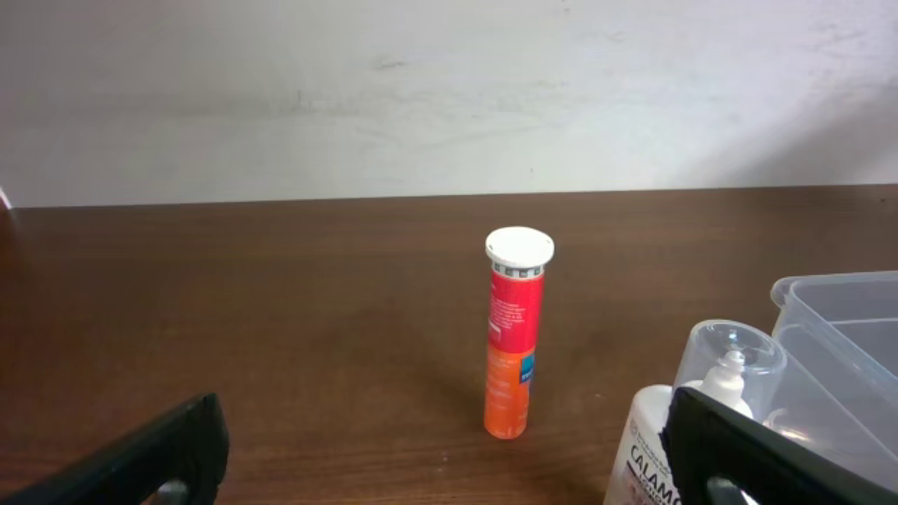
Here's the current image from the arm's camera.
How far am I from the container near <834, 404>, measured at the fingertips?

Close to 25.3 centimetres.

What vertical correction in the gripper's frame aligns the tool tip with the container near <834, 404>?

The gripper should go 10.4 centimetres down.

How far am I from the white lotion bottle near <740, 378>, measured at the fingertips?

Close to 13.6 centimetres.

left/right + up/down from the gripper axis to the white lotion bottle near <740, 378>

It's 11.1 centimetres right and 4.6 centimetres down.

